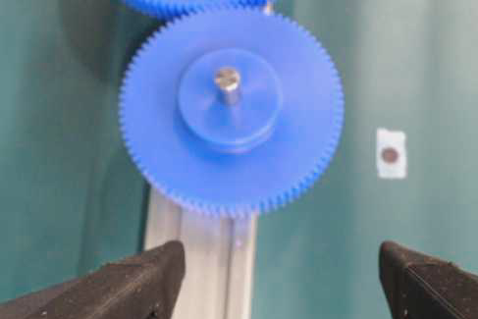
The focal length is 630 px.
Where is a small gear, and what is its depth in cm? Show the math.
Pixel: (232, 100)
Endpoints: (120, 112), (343, 112)
Apparent size = 343 - 120 = 223 px
Actual size ≈ 11.9 cm
Depth = focal length · actual size / apparent size = 630 · 11.9 / 223 = 33.6 cm
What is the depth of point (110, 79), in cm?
40.3
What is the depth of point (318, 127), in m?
0.331
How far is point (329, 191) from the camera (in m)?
0.379
